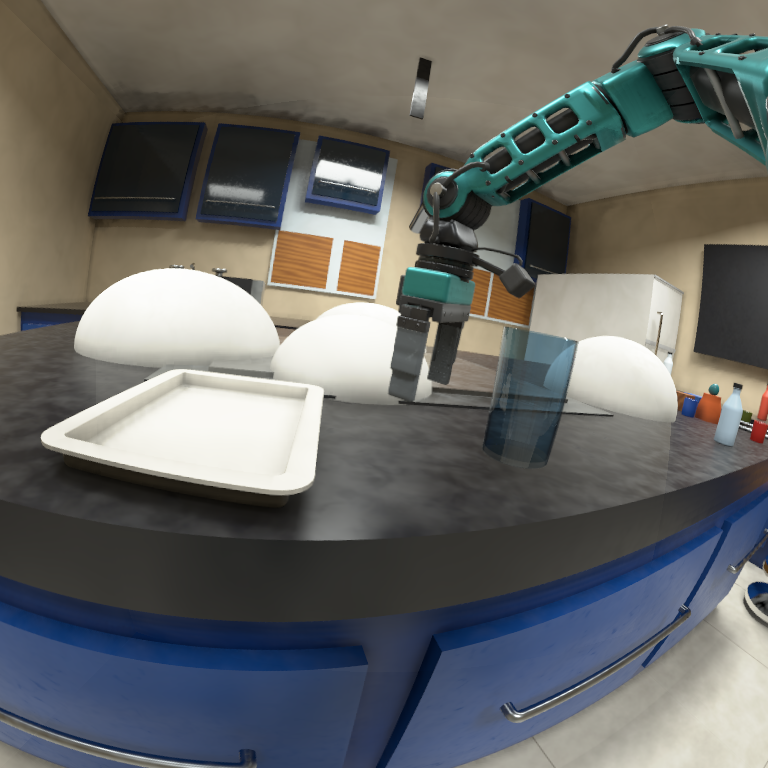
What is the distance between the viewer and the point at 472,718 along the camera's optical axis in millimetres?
438

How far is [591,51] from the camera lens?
1.445 m

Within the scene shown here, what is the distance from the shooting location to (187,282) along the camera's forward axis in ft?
2.439

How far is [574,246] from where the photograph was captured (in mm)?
4410

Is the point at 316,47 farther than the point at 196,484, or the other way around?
the point at 316,47

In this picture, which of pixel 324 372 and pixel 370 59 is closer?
pixel 324 372

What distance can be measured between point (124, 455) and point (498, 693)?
0.630 meters

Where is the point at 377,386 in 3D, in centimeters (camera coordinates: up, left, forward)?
(-0.4, 1.2, 65.1)

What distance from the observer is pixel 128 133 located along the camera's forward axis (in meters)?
2.571

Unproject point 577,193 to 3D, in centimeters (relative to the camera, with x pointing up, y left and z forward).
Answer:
(253.3, -257.3, 395.5)

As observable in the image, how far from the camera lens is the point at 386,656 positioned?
36.4cm

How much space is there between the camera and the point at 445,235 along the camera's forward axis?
13.77 inches

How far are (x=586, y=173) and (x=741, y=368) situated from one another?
2.712 meters

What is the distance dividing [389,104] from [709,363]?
3972mm

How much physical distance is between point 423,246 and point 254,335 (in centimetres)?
56.7

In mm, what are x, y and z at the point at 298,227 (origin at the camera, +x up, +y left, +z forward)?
(1665, 909, 3592)

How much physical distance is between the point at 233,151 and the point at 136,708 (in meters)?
4.093

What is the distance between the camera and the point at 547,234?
4228mm

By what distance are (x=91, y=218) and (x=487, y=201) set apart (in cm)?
437.2

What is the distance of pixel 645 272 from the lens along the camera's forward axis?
3298 mm

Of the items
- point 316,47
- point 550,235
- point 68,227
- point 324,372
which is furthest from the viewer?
point 550,235

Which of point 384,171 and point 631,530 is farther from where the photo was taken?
point 384,171

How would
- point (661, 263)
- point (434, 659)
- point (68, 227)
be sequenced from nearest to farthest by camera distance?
point (434, 659), point (68, 227), point (661, 263)
